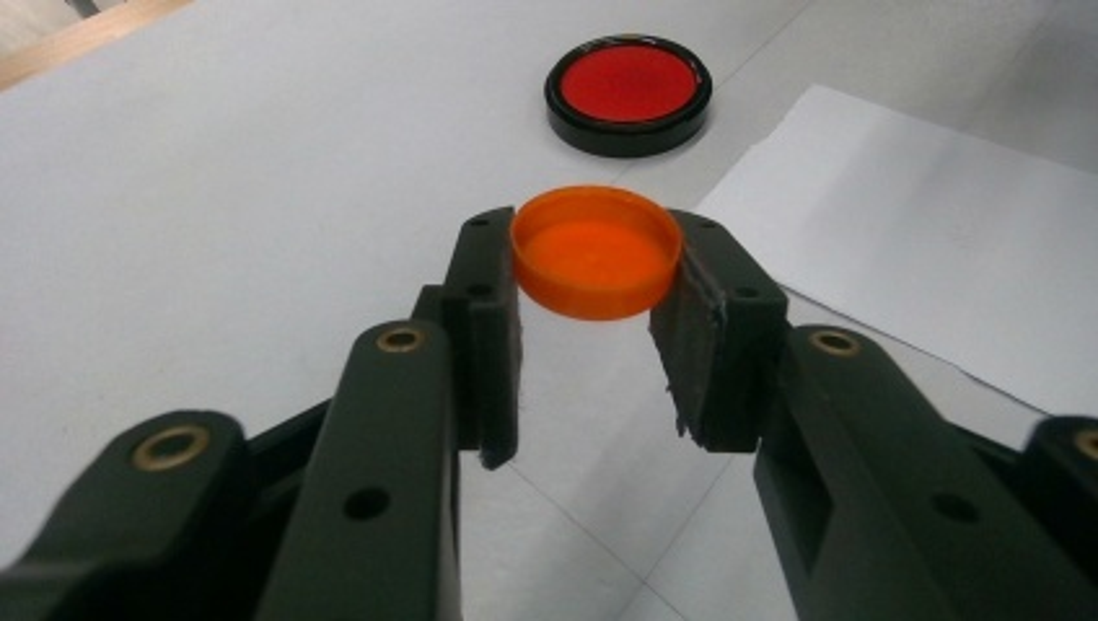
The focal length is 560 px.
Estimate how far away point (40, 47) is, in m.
0.35
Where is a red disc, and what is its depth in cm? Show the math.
Position in the image: (630, 84)
Edges: (563, 82), (695, 82)
Apparent span = 695 - 563 = 132 px
Physical span ≈ 5.4 cm
Depth = focal length * physical span / apparent span = 560 * 5.4 / 132 = 22.9 cm
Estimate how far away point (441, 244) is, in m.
0.20
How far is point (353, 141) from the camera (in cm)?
24.2
